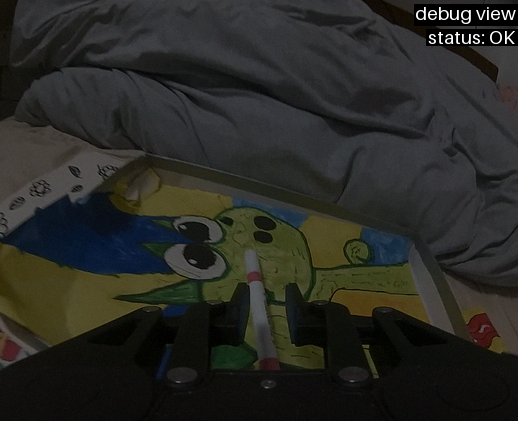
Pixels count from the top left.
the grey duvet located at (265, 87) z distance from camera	34.8cm.
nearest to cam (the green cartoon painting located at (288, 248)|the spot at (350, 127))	The green cartoon painting located at (288, 248).
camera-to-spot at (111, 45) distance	37.9cm.
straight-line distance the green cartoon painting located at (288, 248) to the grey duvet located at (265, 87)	20.2cm.
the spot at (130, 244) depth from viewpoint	24.1cm.
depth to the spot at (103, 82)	36.9cm.
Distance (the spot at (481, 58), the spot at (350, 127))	112.9cm.
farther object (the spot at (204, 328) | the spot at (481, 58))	The spot at (481, 58).
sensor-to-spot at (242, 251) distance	27.1cm.
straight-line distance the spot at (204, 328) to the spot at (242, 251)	19.0cm.
